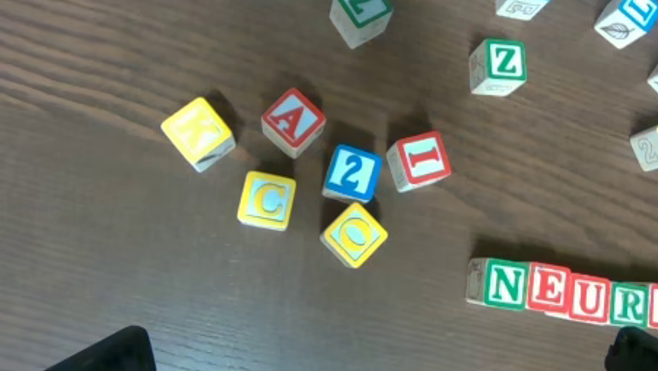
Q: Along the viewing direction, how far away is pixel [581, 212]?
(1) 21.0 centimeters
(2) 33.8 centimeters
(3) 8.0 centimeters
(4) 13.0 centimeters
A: (2)
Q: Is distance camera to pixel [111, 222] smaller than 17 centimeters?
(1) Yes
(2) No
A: (2)
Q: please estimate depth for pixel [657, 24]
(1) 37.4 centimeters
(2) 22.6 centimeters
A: (1)
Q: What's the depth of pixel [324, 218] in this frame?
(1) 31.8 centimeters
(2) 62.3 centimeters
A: (1)
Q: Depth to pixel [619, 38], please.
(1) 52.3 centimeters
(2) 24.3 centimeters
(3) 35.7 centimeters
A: (3)
